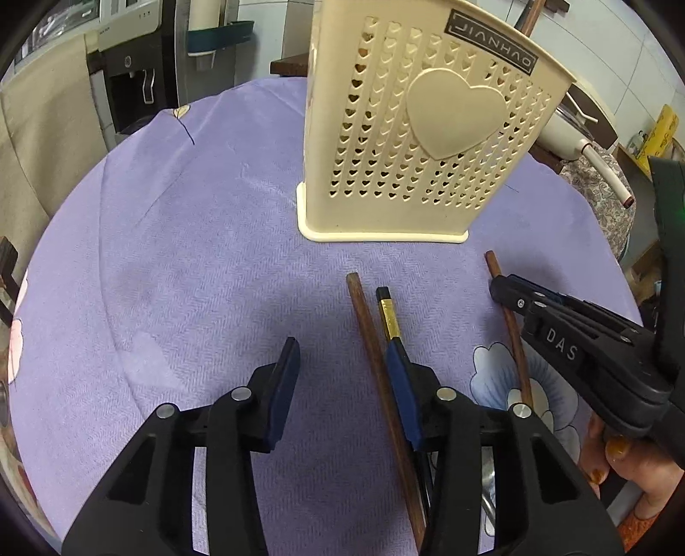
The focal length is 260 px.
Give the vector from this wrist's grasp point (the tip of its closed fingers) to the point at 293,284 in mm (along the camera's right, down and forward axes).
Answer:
(-28, -30, 18)

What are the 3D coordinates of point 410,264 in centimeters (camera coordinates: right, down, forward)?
(4.5, -0.8, 17.1)

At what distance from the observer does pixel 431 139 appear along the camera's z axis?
113 millimetres

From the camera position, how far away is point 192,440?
6.3 cm

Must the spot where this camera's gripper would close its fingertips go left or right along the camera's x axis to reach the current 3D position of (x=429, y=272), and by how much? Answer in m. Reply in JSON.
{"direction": "right", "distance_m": 0.059}

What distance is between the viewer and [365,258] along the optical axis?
16.8cm

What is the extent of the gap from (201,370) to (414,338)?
0.116 m

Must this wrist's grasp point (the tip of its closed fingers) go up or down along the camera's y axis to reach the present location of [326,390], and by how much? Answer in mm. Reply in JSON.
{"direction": "down", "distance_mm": 21}

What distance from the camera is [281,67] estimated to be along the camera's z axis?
501mm

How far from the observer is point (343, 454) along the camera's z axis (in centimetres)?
10.3

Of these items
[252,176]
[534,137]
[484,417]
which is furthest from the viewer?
[252,176]

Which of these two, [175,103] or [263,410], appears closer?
[263,410]

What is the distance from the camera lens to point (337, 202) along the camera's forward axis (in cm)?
14.8

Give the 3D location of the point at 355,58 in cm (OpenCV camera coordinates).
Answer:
(0.5, -8.4, 7.6)

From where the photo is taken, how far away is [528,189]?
278 millimetres

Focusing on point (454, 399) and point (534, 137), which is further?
point (534, 137)

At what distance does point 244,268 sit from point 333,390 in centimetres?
8.5

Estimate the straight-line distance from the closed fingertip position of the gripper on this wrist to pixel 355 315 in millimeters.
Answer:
21

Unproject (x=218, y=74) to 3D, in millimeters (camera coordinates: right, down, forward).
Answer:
(-354, -578, 525)

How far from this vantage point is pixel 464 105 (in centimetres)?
9.5

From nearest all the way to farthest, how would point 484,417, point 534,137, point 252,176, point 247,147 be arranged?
point 484,417
point 534,137
point 252,176
point 247,147

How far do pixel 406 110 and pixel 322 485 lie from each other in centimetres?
17.5

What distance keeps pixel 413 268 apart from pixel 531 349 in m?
0.107

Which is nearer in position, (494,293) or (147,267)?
(147,267)

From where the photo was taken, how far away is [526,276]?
0.187 m

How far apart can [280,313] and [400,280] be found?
0.076m

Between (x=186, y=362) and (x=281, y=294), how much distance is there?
6.5cm
